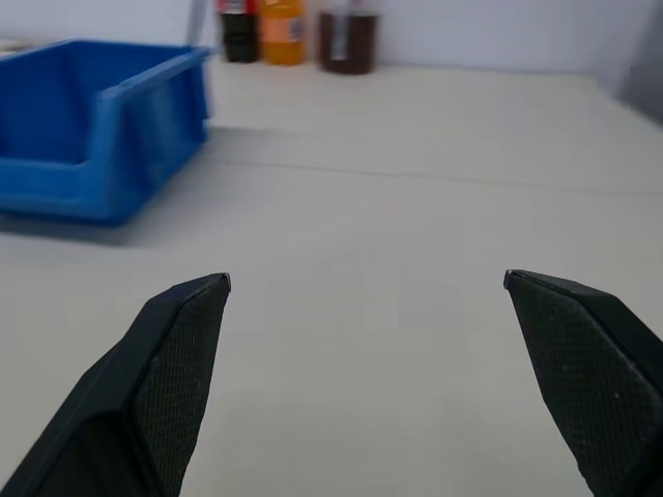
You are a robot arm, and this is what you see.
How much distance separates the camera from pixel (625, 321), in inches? 2.7 inches
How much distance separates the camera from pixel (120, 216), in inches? 9.8 inches
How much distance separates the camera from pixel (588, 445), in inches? 2.8 inches
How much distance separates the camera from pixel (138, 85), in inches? 9.2 inches
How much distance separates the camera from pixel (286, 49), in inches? 23.1 inches
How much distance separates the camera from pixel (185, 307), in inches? 3.0 inches
